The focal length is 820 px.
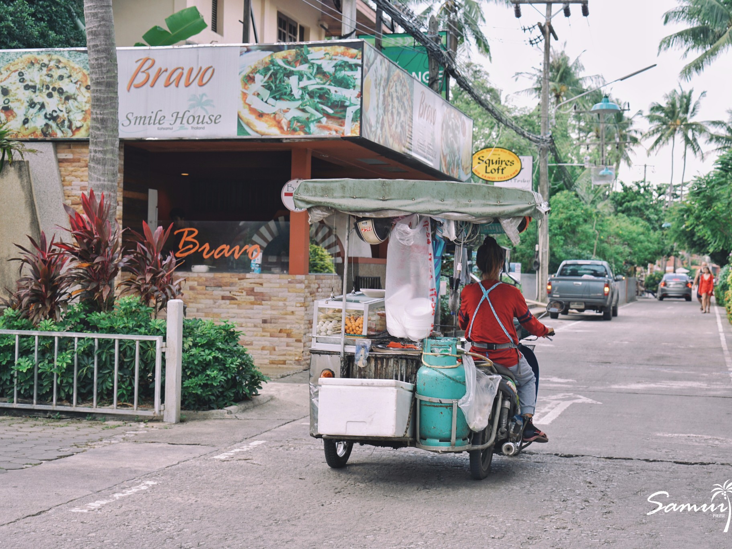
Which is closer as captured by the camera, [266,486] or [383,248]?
[266,486]

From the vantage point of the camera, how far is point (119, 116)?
13348mm

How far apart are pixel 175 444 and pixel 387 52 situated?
43.9ft

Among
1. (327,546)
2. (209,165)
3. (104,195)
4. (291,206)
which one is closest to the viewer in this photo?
(327,546)

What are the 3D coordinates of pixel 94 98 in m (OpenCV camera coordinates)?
(-3.22, -2.09, 9.74)

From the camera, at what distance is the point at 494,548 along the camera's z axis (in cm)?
476

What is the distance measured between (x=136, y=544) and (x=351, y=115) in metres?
8.61

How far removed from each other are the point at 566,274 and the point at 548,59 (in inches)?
317

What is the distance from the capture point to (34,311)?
9.13 metres

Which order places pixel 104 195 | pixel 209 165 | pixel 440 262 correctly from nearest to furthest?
1. pixel 440 262
2. pixel 104 195
3. pixel 209 165

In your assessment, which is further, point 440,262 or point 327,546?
point 440,262

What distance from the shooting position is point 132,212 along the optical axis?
14852 mm

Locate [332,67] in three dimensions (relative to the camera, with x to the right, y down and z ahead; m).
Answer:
(-0.50, -3.14, 12.42)

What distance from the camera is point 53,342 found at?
29.0 feet

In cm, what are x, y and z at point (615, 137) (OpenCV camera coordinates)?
(1894, -1043, 6176)

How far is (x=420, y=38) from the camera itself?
15.8 m

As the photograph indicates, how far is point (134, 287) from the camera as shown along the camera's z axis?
940cm

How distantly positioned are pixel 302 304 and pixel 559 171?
1338 inches

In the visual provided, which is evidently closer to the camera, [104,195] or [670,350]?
[104,195]

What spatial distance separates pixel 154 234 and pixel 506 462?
4.89 metres

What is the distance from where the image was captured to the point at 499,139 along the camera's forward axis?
3890cm

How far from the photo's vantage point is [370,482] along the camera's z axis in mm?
6321

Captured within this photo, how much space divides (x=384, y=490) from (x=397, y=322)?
1288 millimetres
